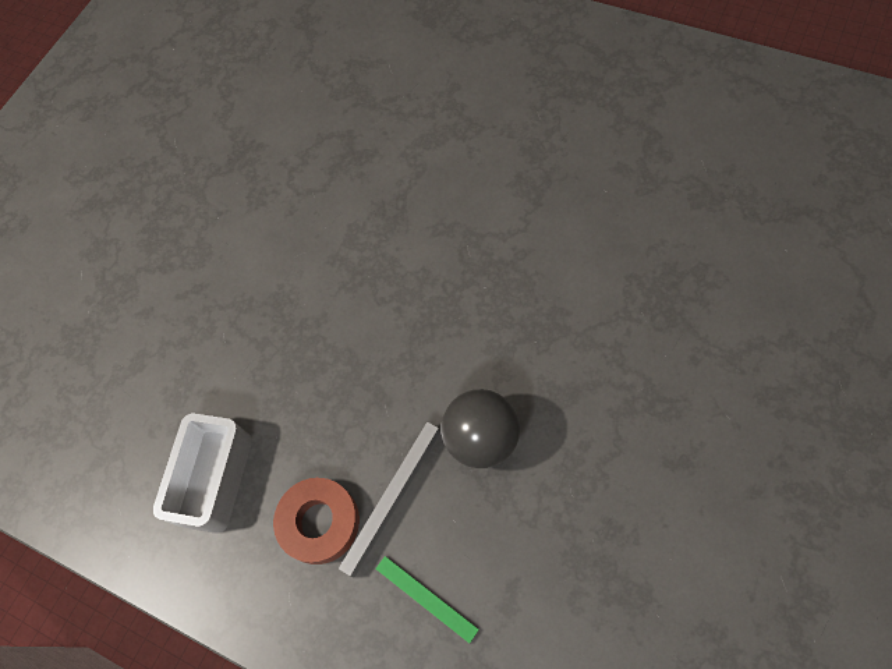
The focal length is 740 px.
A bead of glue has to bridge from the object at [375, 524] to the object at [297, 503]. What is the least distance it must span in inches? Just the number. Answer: 0.2
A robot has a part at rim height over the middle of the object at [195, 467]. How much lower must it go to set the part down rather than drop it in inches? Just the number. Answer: 1.4
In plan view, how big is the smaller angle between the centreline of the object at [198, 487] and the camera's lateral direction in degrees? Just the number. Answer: 80
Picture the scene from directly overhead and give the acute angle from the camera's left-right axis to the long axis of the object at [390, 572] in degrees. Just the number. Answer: 36
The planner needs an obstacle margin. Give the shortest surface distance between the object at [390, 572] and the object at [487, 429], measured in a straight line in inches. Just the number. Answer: 3.9
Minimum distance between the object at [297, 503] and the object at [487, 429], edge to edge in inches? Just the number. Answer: 3.6
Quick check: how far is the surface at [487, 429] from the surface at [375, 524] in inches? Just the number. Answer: 5.0
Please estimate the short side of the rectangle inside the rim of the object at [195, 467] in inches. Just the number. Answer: 1.5
